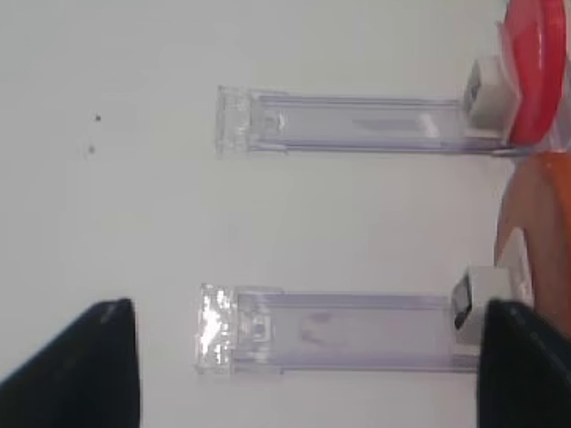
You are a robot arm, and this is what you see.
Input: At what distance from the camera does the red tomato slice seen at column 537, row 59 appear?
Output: 30.4 cm.
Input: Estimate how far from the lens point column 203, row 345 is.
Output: 31.2 cm.
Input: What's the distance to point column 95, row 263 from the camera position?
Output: 33.8 cm.
